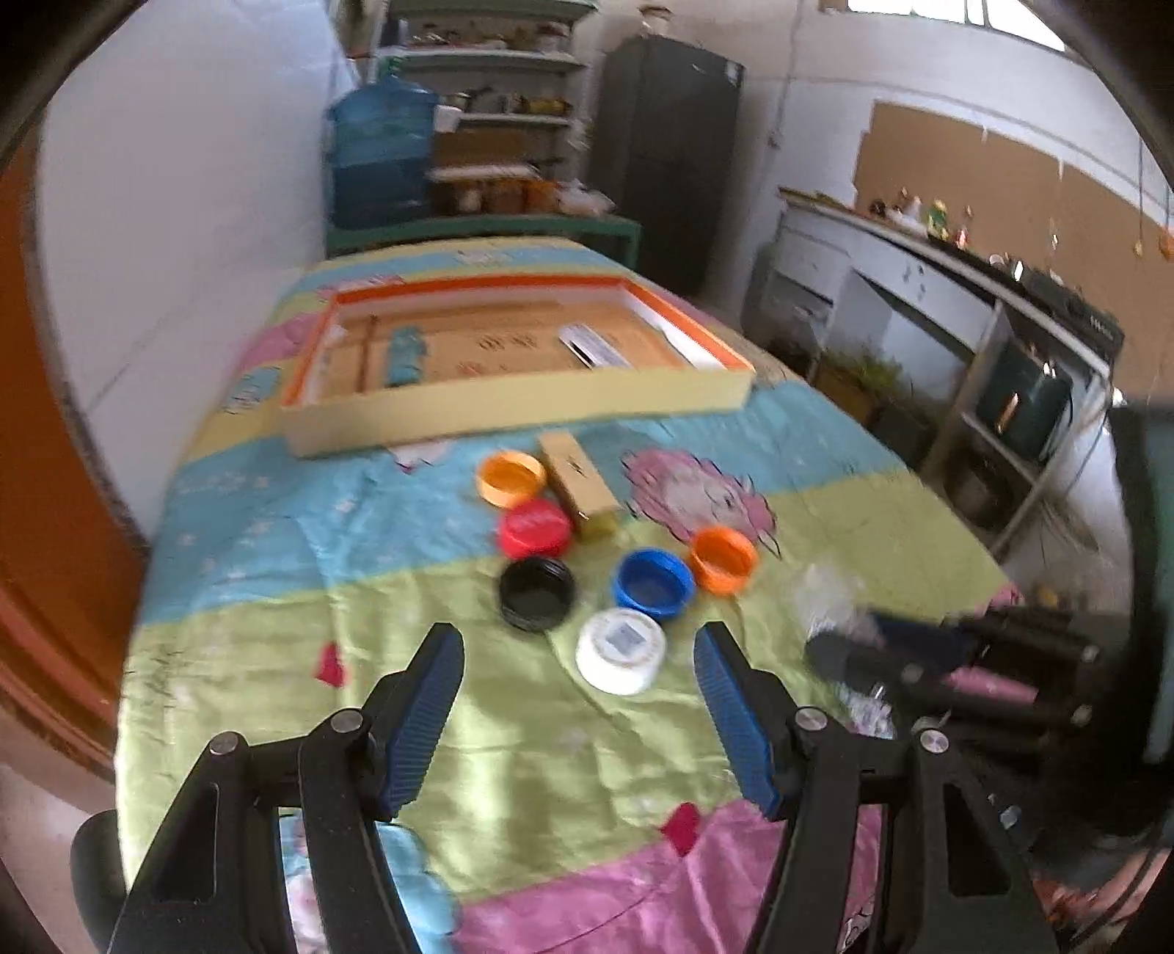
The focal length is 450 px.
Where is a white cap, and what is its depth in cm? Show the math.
Position in the image: (621, 643)
Edge pixels: (578, 642), (662, 660)
Apparent span = √((662 − 578)² + (660 − 642)²) = 86 px
True span ≈ 3.0 cm
Distance from the camera = focal length × true span ÷ apparent span = 450 × 3.0 ÷ 86 = 15.7 cm
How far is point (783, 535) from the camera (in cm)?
21.5
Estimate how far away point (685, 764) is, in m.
0.13
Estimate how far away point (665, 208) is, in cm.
181.3
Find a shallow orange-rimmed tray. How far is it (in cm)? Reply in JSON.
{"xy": [503, 323], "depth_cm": 37.0}
